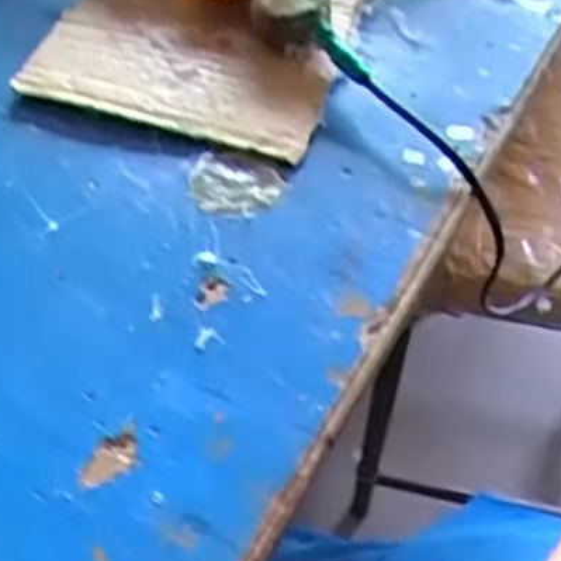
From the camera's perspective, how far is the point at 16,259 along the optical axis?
0.40 meters

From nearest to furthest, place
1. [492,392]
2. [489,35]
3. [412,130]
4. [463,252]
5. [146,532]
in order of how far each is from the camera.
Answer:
[146,532], [412,130], [489,35], [463,252], [492,392]

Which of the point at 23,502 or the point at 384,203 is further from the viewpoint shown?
the point at 384,203

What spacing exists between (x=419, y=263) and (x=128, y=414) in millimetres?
139

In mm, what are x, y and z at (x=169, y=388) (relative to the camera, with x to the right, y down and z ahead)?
(-42, 41, 356)

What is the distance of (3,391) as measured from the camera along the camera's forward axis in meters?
0.35

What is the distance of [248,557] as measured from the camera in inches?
12.43

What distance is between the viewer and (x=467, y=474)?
4.050 feet

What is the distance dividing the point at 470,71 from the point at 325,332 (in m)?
0.18

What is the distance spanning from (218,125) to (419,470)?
88.0cm

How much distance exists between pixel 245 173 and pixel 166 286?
72mm

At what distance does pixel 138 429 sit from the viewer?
13.60 inches

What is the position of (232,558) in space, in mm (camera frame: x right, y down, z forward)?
(-16, 94, 315)

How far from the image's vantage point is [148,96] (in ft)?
1.49

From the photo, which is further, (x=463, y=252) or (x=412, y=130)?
(x=463, y=252)

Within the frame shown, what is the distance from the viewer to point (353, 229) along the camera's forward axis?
40.7cm

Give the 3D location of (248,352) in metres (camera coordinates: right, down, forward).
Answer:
(-0.013, 0.028, 0.367)

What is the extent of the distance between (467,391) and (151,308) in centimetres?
81.9

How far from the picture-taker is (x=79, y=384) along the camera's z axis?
356 millimetres

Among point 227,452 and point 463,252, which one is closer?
point 227,452

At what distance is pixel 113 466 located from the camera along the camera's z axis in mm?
336

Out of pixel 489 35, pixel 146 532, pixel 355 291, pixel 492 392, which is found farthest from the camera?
pixel 492 392

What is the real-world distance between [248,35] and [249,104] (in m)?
0.05
